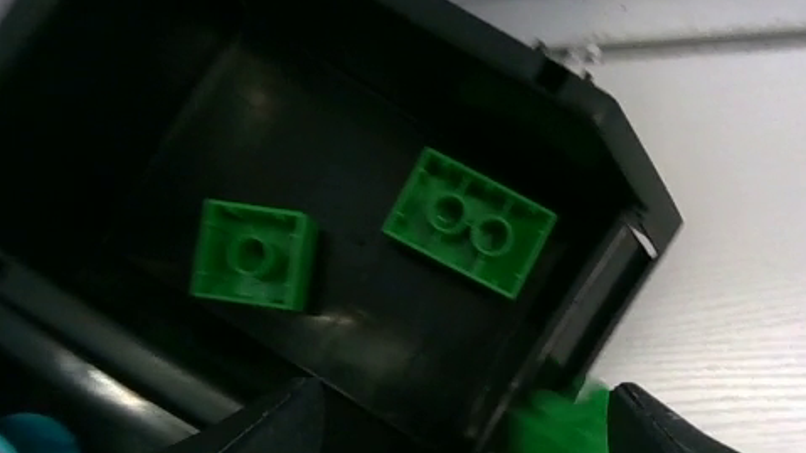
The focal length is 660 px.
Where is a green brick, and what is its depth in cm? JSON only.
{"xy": [455, 216], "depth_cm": 21.4}
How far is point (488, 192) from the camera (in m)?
0.211
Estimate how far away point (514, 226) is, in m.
0.210
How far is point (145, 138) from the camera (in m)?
0.220
